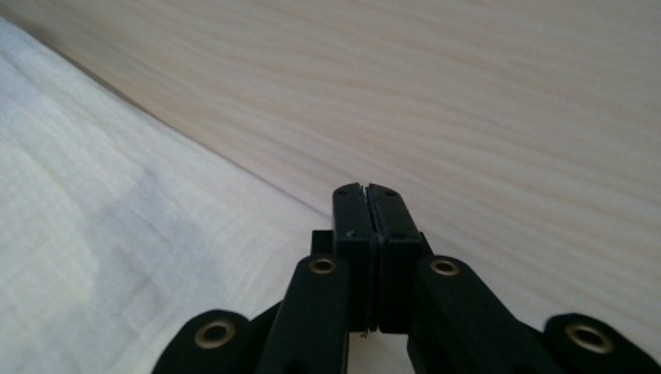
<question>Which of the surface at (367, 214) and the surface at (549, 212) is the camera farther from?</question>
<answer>surface at (549, 212)</answer>
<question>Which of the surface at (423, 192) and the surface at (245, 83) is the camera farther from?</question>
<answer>surface at (245, 83)</answer>
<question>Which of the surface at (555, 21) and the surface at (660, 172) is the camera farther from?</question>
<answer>surface at (555, 21)</answer>
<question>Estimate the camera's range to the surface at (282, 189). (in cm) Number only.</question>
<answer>16.0</answer>
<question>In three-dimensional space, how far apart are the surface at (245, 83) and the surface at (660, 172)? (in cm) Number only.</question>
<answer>21.7</answer>
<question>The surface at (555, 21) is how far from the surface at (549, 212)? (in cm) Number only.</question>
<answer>15.8</answer>
